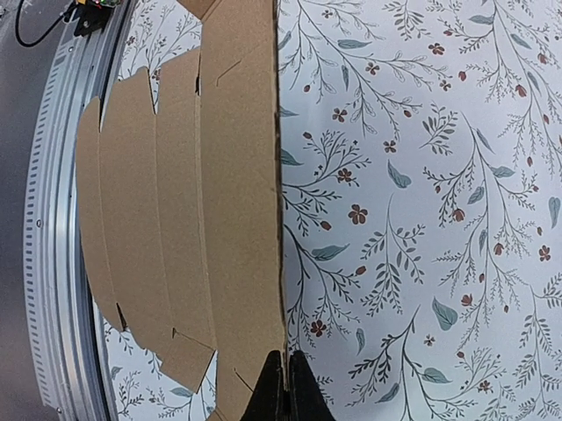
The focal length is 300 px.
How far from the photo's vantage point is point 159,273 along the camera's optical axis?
23.0cm

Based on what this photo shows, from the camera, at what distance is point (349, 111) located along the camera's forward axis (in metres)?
0.26

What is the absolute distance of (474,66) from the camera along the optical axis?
24.6cm

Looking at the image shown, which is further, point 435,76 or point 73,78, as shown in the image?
point 73,78

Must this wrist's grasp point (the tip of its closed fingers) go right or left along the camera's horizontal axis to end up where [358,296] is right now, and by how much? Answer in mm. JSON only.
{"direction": "right", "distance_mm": 64}

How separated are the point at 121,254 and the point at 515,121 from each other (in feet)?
1.34

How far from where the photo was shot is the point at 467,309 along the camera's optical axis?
225mm

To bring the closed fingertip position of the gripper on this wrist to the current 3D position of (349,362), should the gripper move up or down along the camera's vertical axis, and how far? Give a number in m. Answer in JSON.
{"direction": "down", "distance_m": 0.084}

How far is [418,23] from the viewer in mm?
261

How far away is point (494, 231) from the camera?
228mm

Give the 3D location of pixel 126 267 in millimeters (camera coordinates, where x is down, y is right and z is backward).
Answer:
(54, -144, -249)

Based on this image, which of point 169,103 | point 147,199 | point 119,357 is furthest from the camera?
point 119,357

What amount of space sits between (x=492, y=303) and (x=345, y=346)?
14.3 cm

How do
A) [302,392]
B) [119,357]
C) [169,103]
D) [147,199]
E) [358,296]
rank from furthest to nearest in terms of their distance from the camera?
[119,357], [358,296], [147,199], [169,103], [302,392]

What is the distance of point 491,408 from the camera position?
0.20m

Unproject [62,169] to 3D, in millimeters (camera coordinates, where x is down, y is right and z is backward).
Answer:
(-52, -290, -320)

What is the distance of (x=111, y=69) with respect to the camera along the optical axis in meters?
0.33

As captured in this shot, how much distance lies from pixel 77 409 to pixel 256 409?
1.385 ft

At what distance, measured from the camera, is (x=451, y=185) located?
0.787 ft

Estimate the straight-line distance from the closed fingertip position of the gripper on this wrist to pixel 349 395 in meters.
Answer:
0.19

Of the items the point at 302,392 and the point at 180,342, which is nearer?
the point at 302,392

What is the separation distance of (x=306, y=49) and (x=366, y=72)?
0.07 meters

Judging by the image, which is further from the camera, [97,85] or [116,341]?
[97,85]

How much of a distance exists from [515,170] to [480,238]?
7.9cm

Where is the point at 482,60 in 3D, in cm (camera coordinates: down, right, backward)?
(-16.0, 21.5, -24.5)

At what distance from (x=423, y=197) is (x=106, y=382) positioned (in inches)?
16.01

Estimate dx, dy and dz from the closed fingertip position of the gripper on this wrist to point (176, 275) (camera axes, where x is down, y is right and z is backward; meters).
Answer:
(-0.001, -0.083, -0.126)
